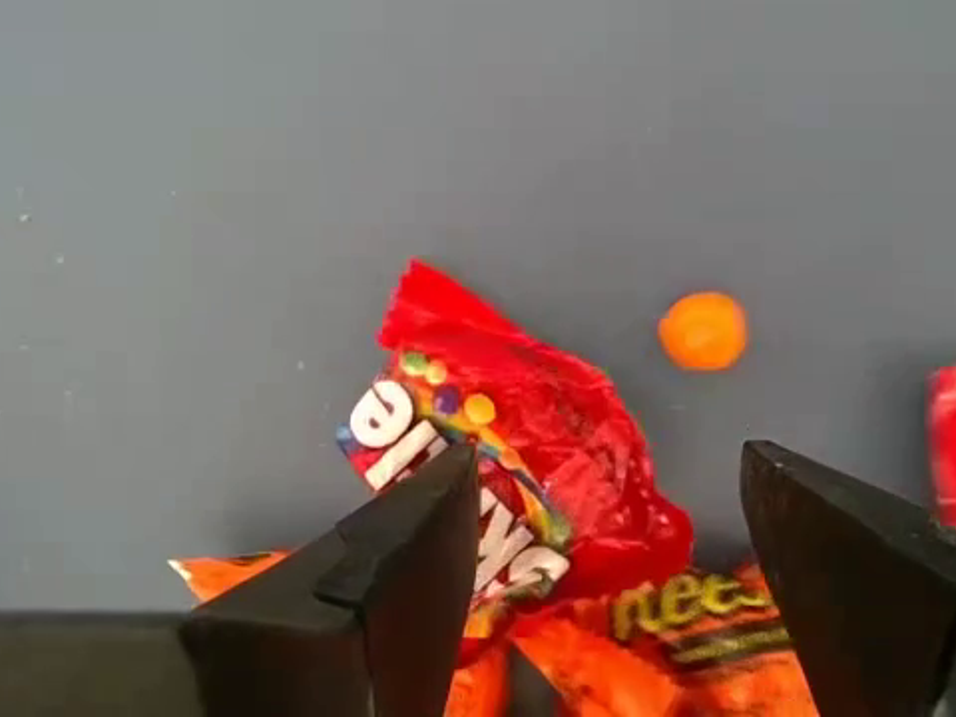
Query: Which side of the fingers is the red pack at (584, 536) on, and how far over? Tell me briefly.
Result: Around 0.3 cm to the left.
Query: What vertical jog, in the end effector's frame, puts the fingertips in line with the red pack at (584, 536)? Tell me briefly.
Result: About 1.3 cm down.
